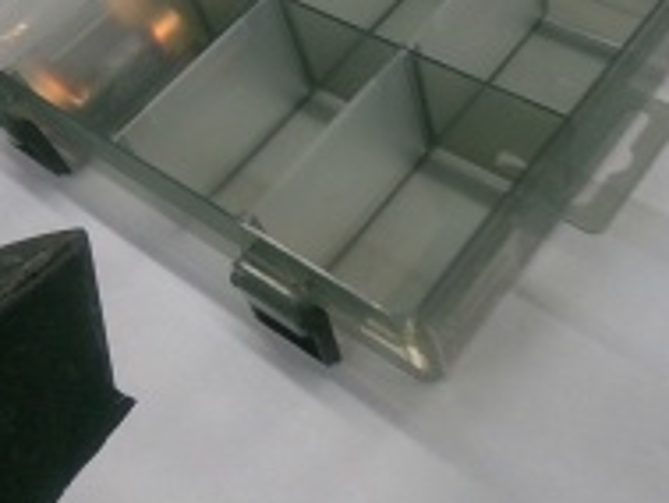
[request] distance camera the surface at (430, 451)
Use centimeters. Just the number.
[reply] 18.6
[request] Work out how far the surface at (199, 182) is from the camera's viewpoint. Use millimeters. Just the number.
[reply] 240
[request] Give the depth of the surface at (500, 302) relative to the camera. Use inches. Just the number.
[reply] 8.0
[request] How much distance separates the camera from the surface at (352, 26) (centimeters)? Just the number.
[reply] 21.2
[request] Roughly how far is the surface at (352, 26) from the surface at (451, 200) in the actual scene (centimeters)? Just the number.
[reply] 5.6
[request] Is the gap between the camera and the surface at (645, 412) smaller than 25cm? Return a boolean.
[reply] true
